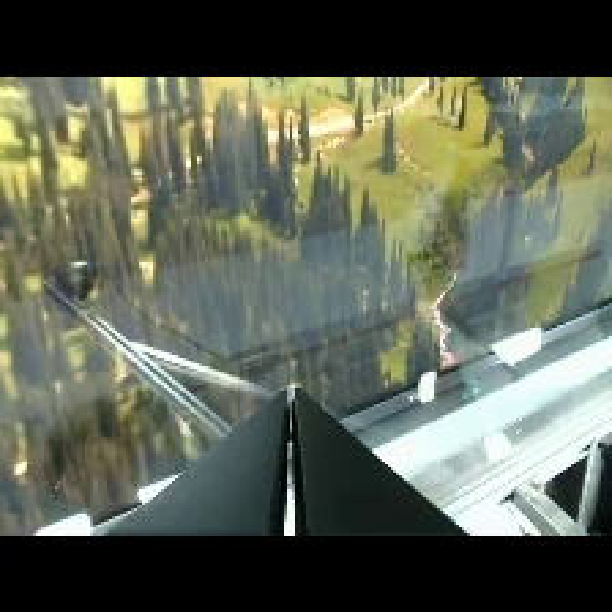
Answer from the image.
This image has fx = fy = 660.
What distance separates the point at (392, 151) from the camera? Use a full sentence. The depth of the point at (392, 151) is 16.1 in.
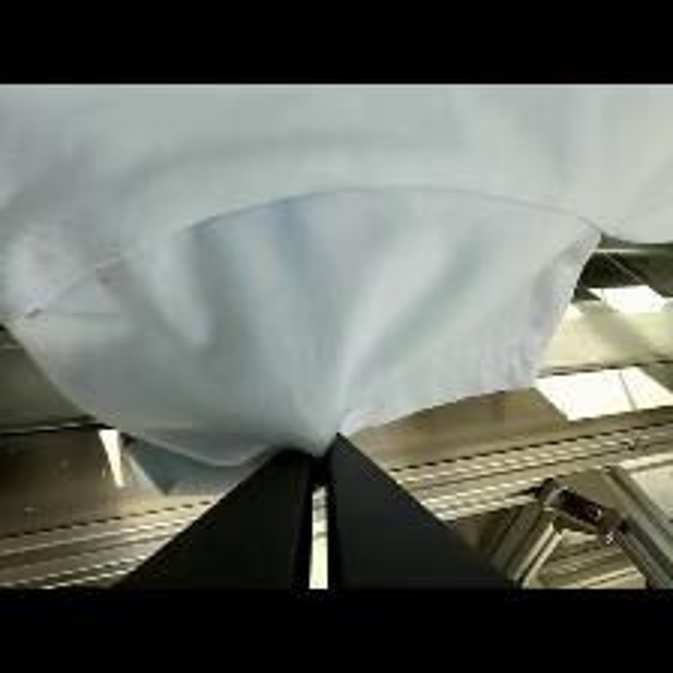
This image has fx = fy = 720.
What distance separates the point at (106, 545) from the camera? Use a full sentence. The depth of the point at (106, 545) is 11.0 in.
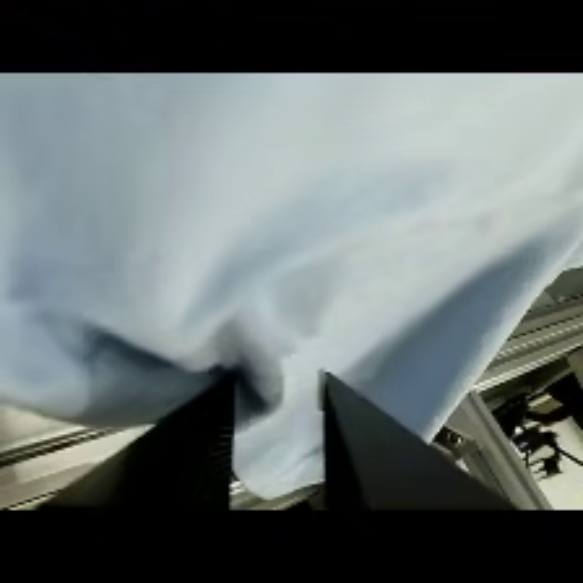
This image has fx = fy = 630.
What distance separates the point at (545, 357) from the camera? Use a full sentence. The depth of the point at (545, 357) is 17.9 in.
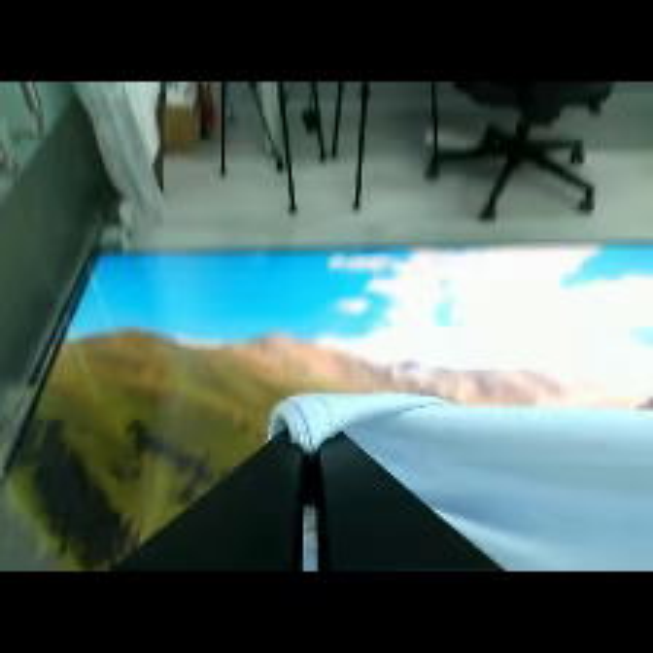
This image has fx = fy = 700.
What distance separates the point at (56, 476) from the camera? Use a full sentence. The depth of the point at (56, 476) is 39.1 in.
